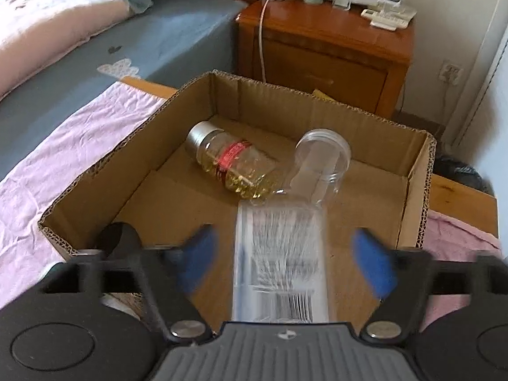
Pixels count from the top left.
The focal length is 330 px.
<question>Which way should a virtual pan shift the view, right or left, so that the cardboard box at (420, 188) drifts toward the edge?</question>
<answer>left</answer>
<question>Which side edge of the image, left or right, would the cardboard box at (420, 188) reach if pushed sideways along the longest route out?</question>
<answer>left</answer>
